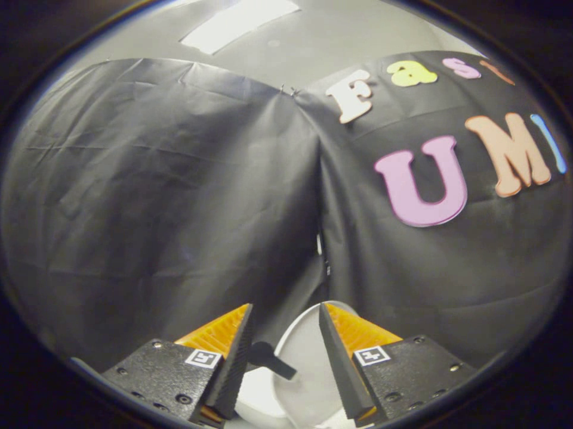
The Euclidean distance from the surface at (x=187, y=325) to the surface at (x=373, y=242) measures 64.1 cm.
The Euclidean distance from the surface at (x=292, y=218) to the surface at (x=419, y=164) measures 50.6 cm.
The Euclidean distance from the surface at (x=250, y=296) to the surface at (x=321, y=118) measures 106.3 cm.
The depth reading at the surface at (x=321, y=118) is 96.5 cm.
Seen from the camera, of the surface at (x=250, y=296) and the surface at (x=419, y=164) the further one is the surface at (x=419, y=164).
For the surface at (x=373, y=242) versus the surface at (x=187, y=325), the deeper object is the surface at (x=373, y=242).
